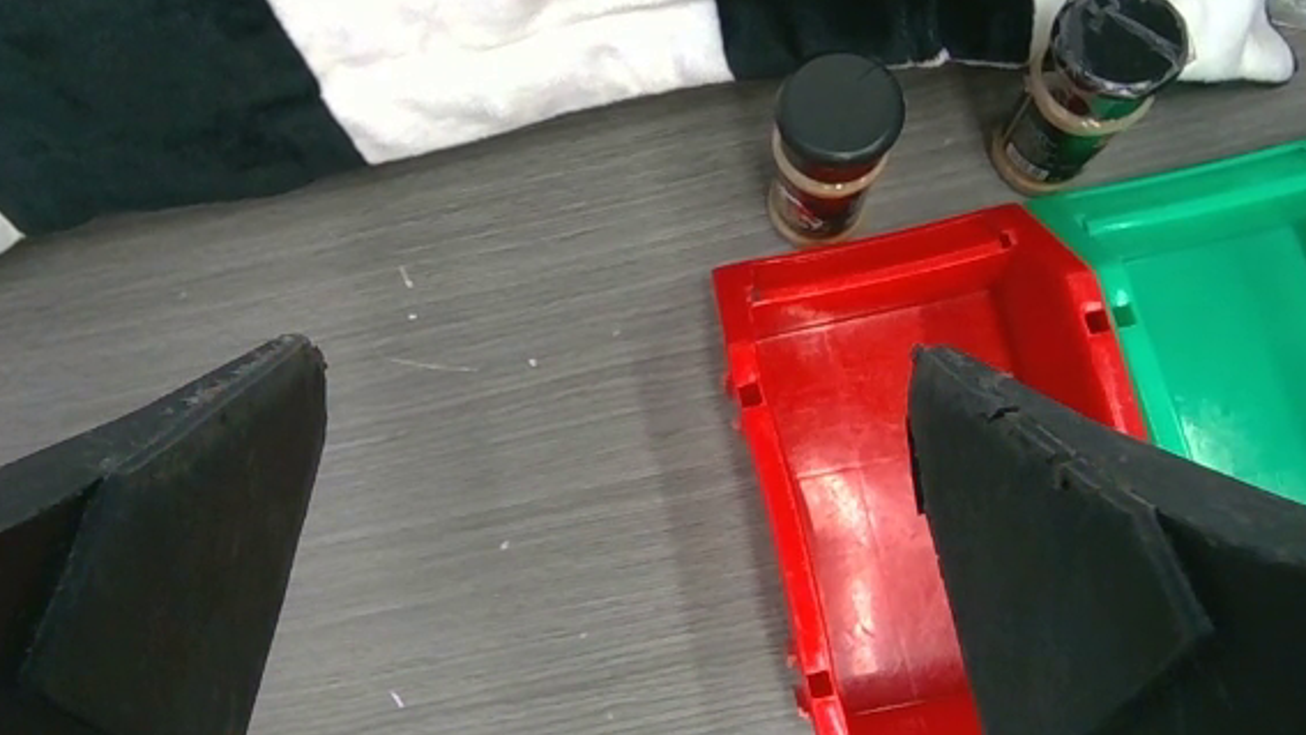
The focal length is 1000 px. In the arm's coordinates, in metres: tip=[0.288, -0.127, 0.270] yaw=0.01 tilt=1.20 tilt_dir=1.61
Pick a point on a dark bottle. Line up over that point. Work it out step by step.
Dark bottle: at (837, 107)
Spot straight below the gripper: (681, 495)
Gap right in the image ≈ 0.056 m
Gap up in the image ≈ 0.111 m
Image right, in the arm's axes = (cos(yaw), sin(yaw)) = (cos(0.01), sin(0.01)) = (1.000, 0.010)
Image up, in the arm's axes = (-sin(yaw), cos(yaw)) = (-0.010, 1.000)
Move = gap right × image right + gap up × image up = 0.056 × (1.000, 0.010) + 0.111 × (-0.010, 1.000) = (0.055, 0.112) m
Goal = tip + move = (0.288, -0.127) + (0.055, 0.112) = (0.343, -0.015) m
Length of the move = √(0.055² + 0.112²) = 0.125 m
Lined up before the move (within 0.02 m)? 0.125 ≥ 0.02, so no
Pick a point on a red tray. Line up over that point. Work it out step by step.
Red tray: at (966, 284)
Spot straight below the gripper: (681, 495)
Gap right in the image ≈ 0.111 m
Gap up in the image ≈ 0.076 m
Image right, in the arm's axes = (cos(yaw), sin(yaw)) = (cos(0.01), sin(0.01)) = (1.000, 0.010)
Image up, in the arm's axes = (-sin(yaw), cos(yaw)) = (-0.010, 1.000)
Move = gap right × image right + gap up × image up = 0.111 × (1.000, 0.010) + 0.076 × (-0.010, 1.000) = (0.110, 0.077) m
Goal = tip + move = (0.288, -0.127) + (0.110, 0.077) = (0.398, -0.050) m
Length of the move = √(0.110² + 0.077²) = 0.134 m
Lined up before the move (within 0.02 m)? 0.134 ≥ 0.02, so no
